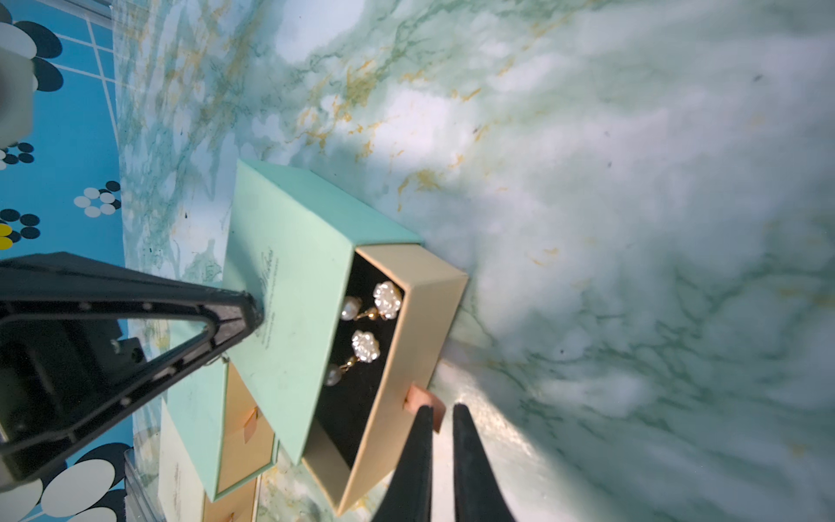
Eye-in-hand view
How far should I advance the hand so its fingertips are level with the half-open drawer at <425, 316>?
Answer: 0.01m
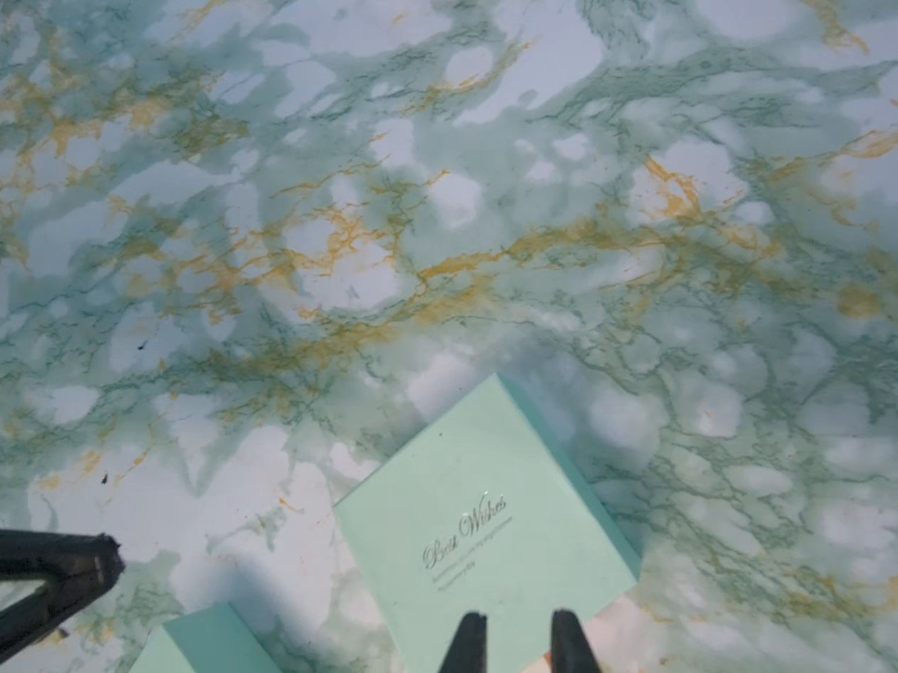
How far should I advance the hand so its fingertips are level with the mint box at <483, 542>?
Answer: 0.07m
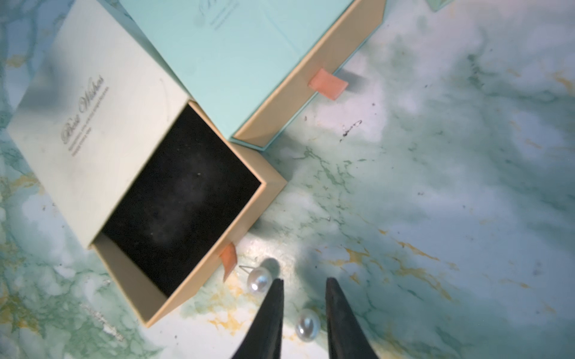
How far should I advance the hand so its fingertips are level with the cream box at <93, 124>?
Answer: 0.04m
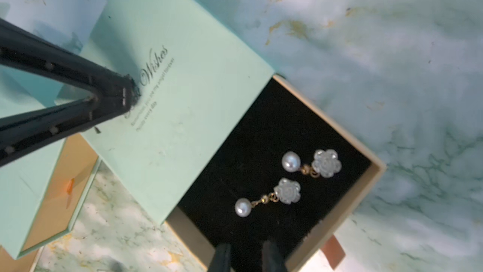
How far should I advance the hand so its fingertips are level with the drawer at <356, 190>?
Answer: 0.02m
